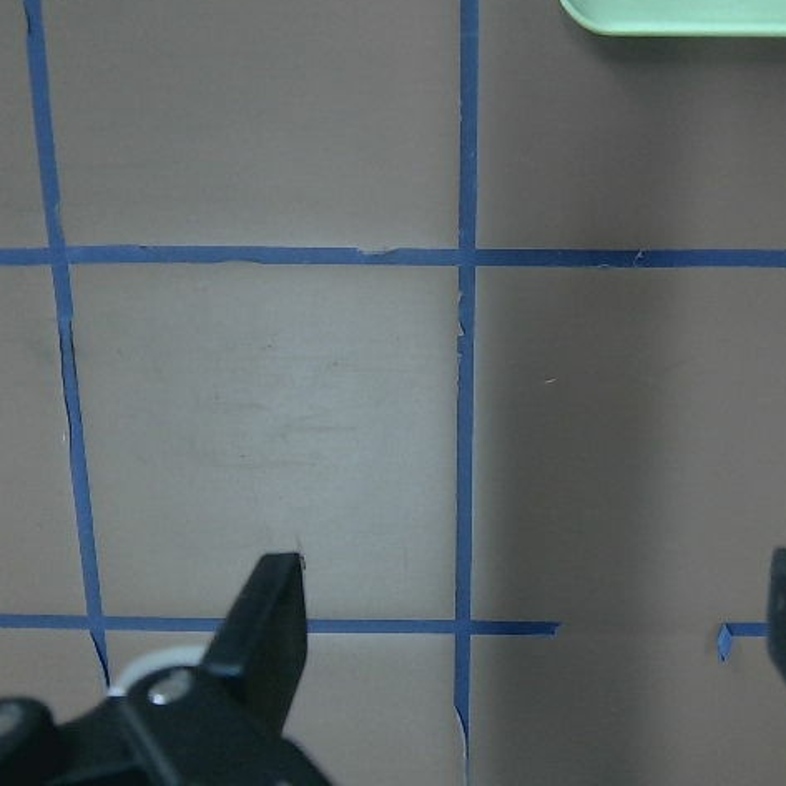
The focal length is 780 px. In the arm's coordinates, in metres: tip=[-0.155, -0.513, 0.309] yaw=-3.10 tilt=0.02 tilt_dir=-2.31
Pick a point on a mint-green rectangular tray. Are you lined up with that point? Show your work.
Mint-green rectangular tray: pixel (610, 12)
Where the gripper would land: (503, 351)
Offset right in the image ~ 0.060 m
Offset up in the image ~ 0.183 m
Image right, in the arm's axes = (cos(yaw), sin(yaw)) = (cos(-3.10), sin(-3.10)) = (-0.999, -0.042)
Image up, in the arm's axes = (-sin(yaw), cos(yaw)) = (0.042, -0.999)
Move = offset right * image right + offset up * image up = 0.060 * (-0.999, -0.042) + 0.183 * (0.042, -0.999) = (-0.052, -0.185) m
New position = tip + move = (-0.155, -0.513) + (-0.052, -0.185) = (-0.207, -0.698) m
Distance to move = sqrt((-0.052)**2 + (-0.185)**2) = 0.192 m
Lined up (within 0.02 m)? 0.192 >= 0.02, so no
